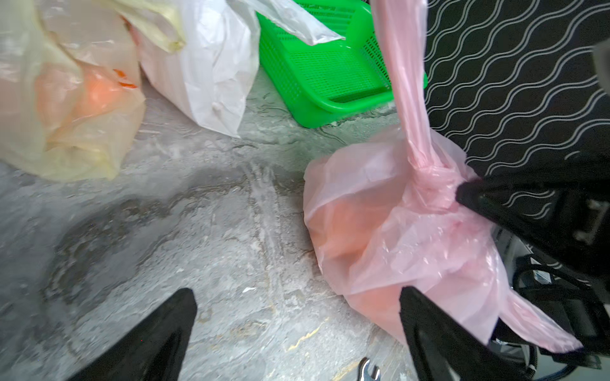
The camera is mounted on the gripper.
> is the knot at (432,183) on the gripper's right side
yes
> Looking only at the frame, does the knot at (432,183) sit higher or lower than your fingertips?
higher
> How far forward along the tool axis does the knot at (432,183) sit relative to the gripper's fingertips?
3.7 in
